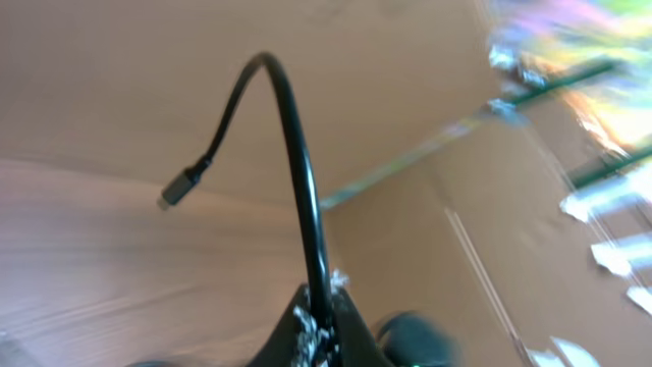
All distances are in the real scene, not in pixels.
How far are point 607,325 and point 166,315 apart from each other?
1.004 metres

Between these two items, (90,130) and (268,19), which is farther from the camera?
(90,130)

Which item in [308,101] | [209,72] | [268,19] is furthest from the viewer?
[308,101]

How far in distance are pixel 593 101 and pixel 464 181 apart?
0.392 meters

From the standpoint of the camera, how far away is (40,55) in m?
0.440

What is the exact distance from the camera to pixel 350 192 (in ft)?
4.089

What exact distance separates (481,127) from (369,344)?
110.7cm

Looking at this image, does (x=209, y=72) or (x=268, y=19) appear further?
(x=209, y=72)

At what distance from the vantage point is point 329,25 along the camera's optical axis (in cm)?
55.0

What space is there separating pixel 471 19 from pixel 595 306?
751 millimetres

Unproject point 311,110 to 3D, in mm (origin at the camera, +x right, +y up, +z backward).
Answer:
(-35, 163, -735)

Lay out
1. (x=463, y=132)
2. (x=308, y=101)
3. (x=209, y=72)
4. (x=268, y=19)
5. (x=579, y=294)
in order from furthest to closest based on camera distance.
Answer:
(x=463, y=132), (x=579, y=294), (x=308, y=101), (x=209, y=72), (x=268, y=19)

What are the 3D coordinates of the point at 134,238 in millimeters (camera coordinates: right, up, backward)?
(-385, -108, -659)

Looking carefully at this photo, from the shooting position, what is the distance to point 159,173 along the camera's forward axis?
75.8 centimetres

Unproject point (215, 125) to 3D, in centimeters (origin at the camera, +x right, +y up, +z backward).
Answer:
(-22.9, 12.0, -67.8)

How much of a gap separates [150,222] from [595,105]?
1150 millimetres

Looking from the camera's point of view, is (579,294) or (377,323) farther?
(377,323)

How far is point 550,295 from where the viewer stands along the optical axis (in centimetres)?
86.4

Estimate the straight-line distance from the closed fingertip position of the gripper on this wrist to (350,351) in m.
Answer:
0.037

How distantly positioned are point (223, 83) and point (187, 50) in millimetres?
90

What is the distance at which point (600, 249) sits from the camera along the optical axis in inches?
32.48

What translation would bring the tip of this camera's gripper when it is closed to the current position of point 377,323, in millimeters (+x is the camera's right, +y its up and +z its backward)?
(171, -437, -1020)

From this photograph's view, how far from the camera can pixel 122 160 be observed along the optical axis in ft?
2.213

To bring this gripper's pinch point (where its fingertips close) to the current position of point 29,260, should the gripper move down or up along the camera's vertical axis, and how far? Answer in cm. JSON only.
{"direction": "down", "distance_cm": 8.4}

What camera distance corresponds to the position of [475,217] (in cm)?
100.4

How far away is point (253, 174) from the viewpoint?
0.897 metres

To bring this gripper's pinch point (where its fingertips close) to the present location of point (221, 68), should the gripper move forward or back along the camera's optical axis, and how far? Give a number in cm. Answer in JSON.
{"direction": "forward", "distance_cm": 46.1}
